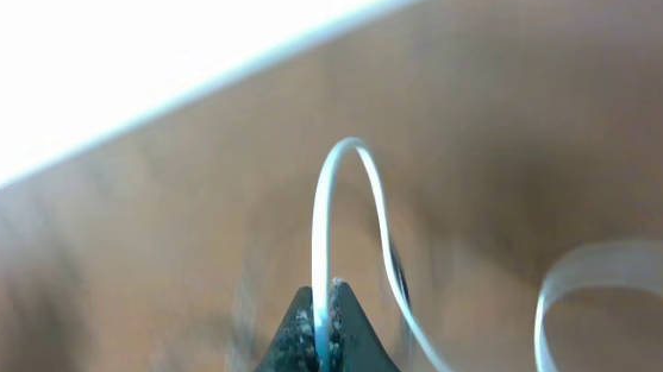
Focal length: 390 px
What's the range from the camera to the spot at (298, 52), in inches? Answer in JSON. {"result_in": 18.4}
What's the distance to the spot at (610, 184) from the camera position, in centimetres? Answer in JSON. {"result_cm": 26.8}
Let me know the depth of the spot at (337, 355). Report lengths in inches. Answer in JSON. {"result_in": 2.6}
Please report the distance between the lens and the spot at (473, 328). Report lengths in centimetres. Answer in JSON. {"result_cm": 25.9}
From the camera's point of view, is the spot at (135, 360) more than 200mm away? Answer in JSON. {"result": true}
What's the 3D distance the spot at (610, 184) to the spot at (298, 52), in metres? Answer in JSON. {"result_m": 0.344}
